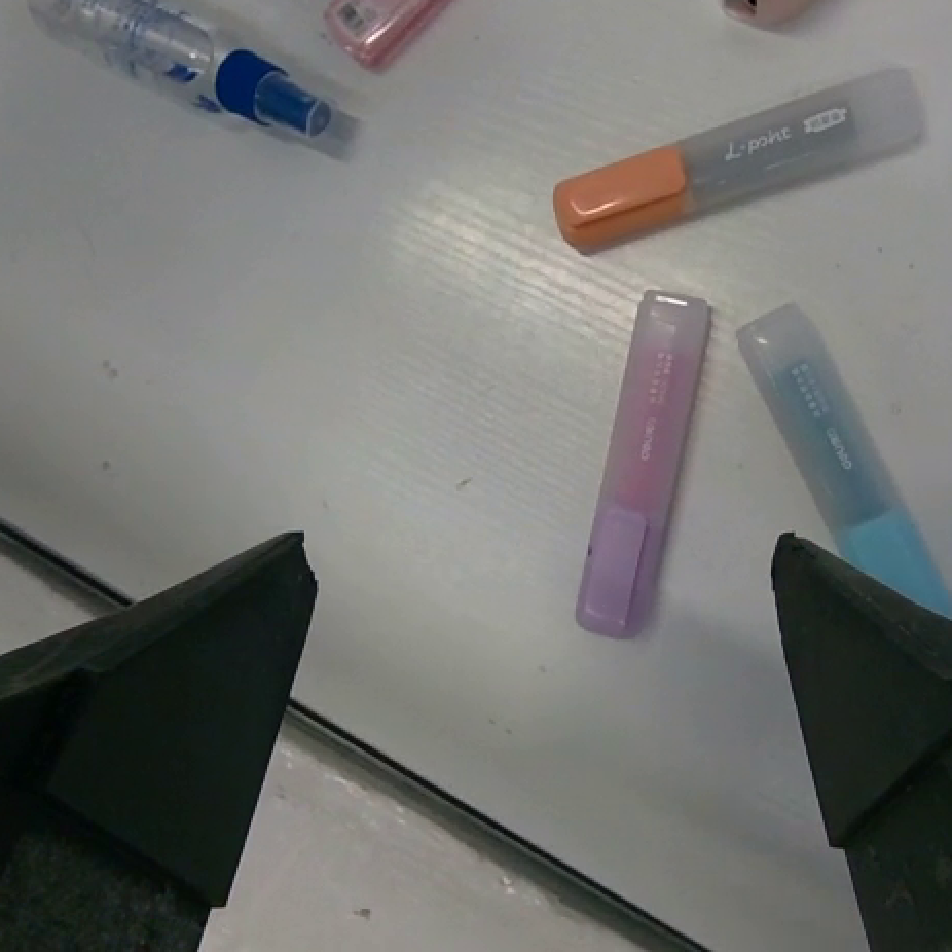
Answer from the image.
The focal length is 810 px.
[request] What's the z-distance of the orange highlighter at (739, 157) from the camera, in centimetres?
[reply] 25.6 cm.
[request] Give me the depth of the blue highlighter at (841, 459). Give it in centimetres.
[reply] 25.1 cm.
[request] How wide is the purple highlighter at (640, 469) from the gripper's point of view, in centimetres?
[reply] 2.5 cm.
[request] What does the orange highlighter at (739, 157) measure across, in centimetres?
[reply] 2.5 cm.
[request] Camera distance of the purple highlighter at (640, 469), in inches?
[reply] 10.6 in.
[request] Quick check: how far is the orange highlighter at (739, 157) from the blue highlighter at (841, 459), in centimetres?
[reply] 10.1 cm.
